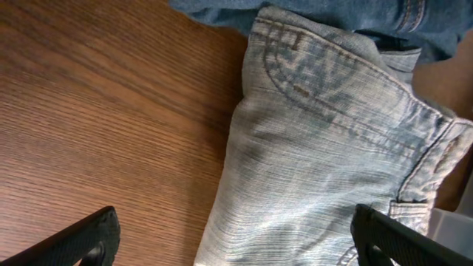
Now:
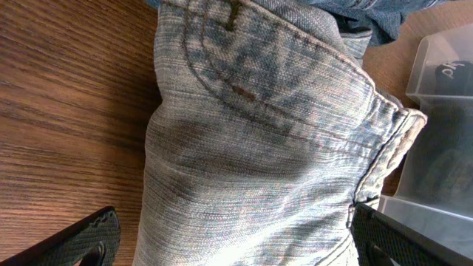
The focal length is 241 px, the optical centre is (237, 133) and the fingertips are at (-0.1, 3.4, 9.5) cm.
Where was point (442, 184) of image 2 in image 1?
out of view
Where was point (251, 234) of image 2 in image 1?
[299, 199]
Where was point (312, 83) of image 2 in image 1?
[351, 86]
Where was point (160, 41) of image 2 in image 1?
[249, 56]
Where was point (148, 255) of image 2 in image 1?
[226, 198]
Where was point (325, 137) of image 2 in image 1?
[363, 128]
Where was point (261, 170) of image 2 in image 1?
[310, 146]
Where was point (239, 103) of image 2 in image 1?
[297, 97]
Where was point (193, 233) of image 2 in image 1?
[258, 185]
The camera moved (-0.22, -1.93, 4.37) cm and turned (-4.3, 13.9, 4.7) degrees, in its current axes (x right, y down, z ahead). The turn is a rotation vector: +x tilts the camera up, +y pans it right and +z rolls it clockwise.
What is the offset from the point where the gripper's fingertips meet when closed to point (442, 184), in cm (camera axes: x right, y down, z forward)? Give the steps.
Match in image 1: out of view, so can't triangulate
Depth ≈ 21.6 cm
Right of the camera ≈ 18.7 cm
Down from the camera ≈ 4.6 cm
From the fingertips = (right, down, depth) − fingertips = (18.7, 4.6, 21.6) − (-0.1, 3.4, 9.5) = (18.8, 1.2, 12.1) cm
Between the fingers? no
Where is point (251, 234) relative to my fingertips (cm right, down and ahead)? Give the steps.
Match in image 1: (299, 199)
Lens distortion: small
With the camera's turn undone = (299, 199) rotated by (4.3, -13.9, -4.7) degrees = (243, 175)
Shift in y = 175 − 234 = -59 px
Pixels from centre = 175 − 133 = 42 px
Depth = (focal length × move down − pixels from centre × move ahead) / shift = (241 × (-1.93) − 42 × 4.37) / (-59) = (-465.13 − 183.54) / (-59) = -648.67 / (-59) = 11.0 cm
Right of the camera = (x − centre x) × depth / focal length = (251 − 237) × 11.0 / 241 = 0.6 cm
Down from the camera = (y − centre y) × depth / focal length = (234 − 133) × 11.0 / 241 = 4.6 cm
From the fingertips = (right, down, depth) − fingertips = (0.6, 4.6, 11.0) − (-0.1, 3.4, 9.5) = (0.7, 1.2, 1.5) cm
Between the fingers? maybe
